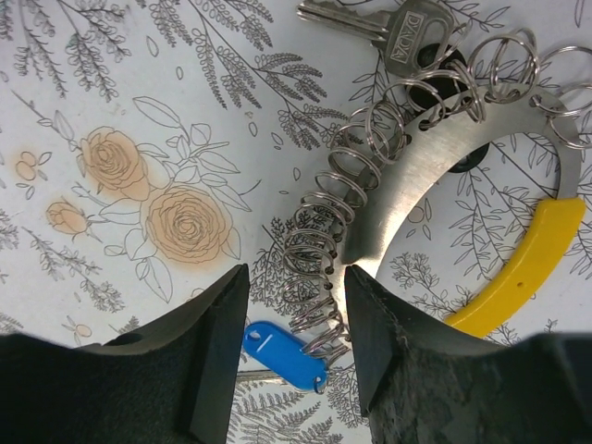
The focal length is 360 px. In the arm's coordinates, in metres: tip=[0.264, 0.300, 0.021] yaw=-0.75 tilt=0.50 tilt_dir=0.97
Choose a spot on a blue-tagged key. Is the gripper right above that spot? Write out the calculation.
Blue-tagged key: pixel (272, 346)
Where the gripper would land: (300, 255)
Offset right in the image ≈ -0.015 m
Offset up in the image ≈ -0.050 m
Image right, in the arm's axes = (cos(yaw), sin(yaw)) = (cos(-0.75), sin(-0.75)) = (0.732, -0.682)
Image up, in the arm's axes = (-sin(yaw), cos(yaw)) = (0.682, 0.732)
Move = offset right * image right + offset up * image up = -0.015 * (0.732, -0.682) + (-0.050) * (0.682, 0.732) = (-0.045, -0.026) m
Goal = tip + move = (0.264, 0.300) + (-0.045, -0.026) = (0.219, 0.274) m
Length of the move = sqrt((-0.045)^2 + (-0.026)^2) = 0.052 m
Lined up (within 0.02 m)? 0.052 >= 0.02, so no
